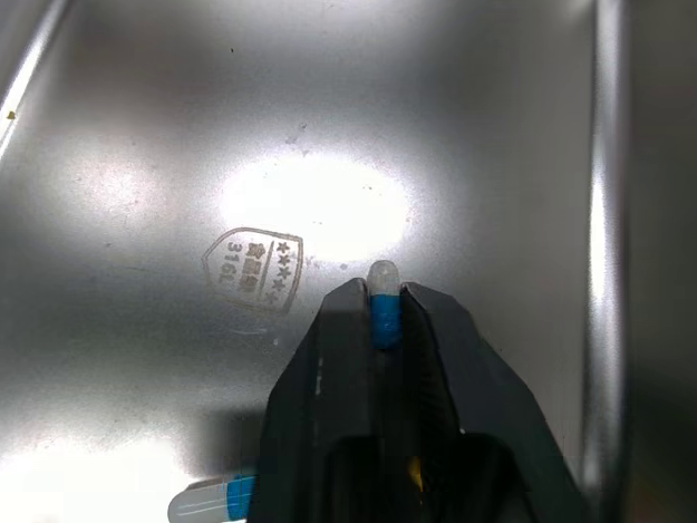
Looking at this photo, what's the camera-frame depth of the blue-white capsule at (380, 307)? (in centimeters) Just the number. 10.1
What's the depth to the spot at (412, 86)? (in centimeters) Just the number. 12.7
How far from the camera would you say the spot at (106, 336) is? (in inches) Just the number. 4.0
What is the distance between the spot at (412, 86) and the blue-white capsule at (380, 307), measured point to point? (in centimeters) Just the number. 6.8
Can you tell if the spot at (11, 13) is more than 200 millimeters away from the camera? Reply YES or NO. NO.
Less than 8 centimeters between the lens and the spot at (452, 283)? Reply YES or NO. NO.
